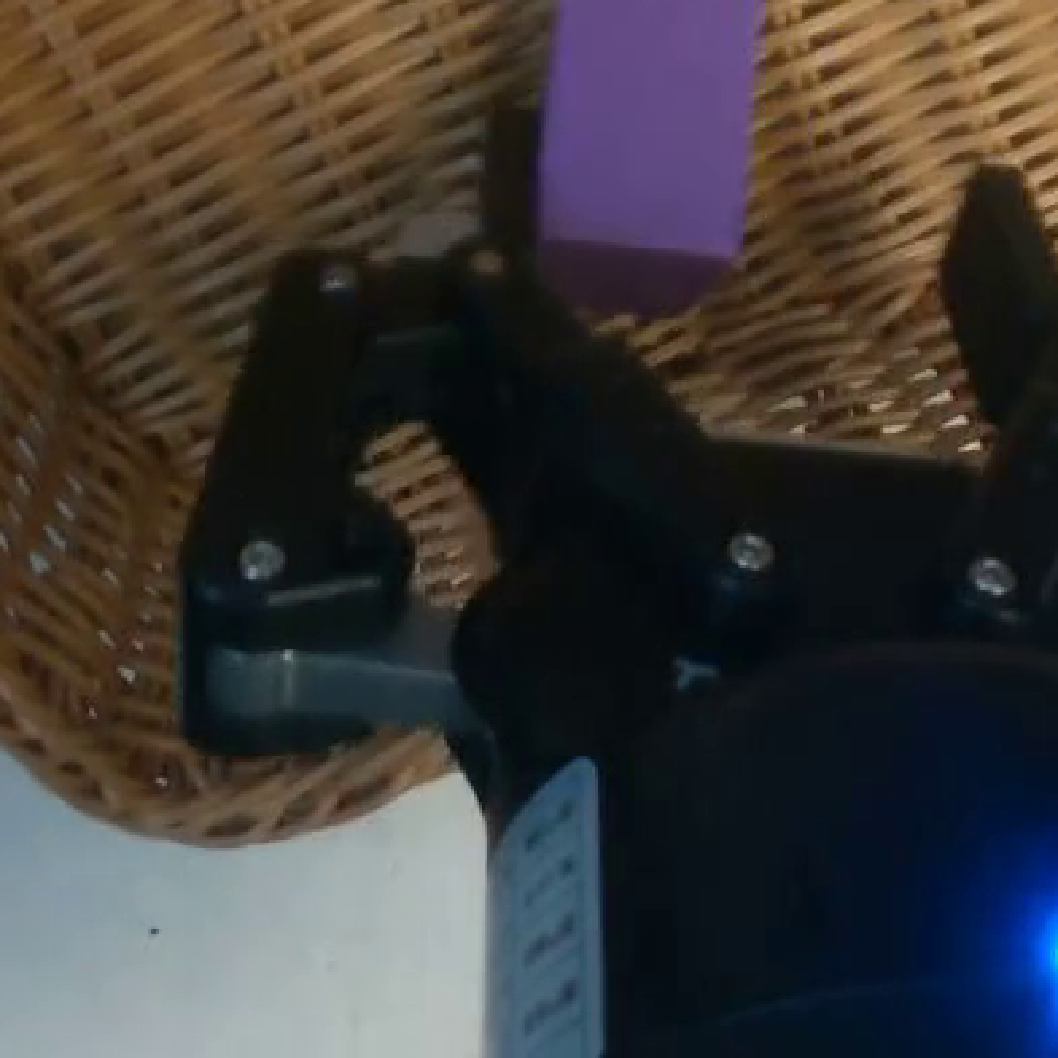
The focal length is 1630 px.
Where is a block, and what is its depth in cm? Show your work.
Pixel: (647, 125)
Edge pixels: (542, 129), (751, 148)
Size in pixels = √((751 − 542)² + (148 − 129)²) = 210 px
Actual size ≈ 2.9 cm
Depth = focal length × actual size ÷ size in pixels = 1630 × 2.9 ÷ 210 = 22.5 cm
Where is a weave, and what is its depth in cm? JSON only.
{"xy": [49, 168], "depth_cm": 27.0}
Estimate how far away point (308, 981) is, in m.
0.389
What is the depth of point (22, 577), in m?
0.272
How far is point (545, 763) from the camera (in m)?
0.128
